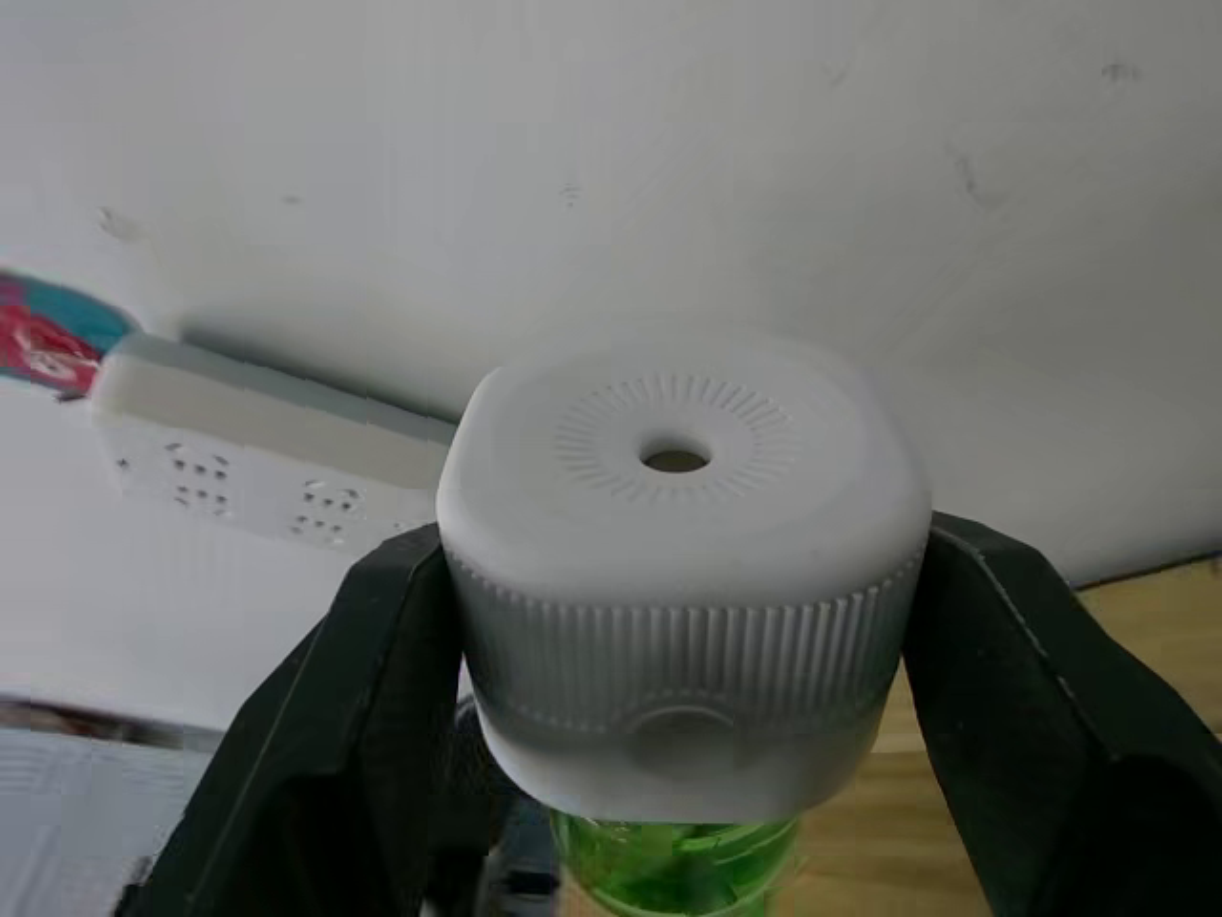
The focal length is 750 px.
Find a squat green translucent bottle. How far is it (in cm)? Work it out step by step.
Pixel: (642, 870)
Edge pixels: (566, 863), (782, 870)
Span in pixels = √((782 - 566)² + (870 - 863)²) = 216 px
Real span ≈ 3.1 cm
Depth = focal length · real span / span in pixels = 750 · 3.1 / 216 = 10.8 cm
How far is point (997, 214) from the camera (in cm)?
15.7
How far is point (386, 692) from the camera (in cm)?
6.6
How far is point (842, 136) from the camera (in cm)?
14.8
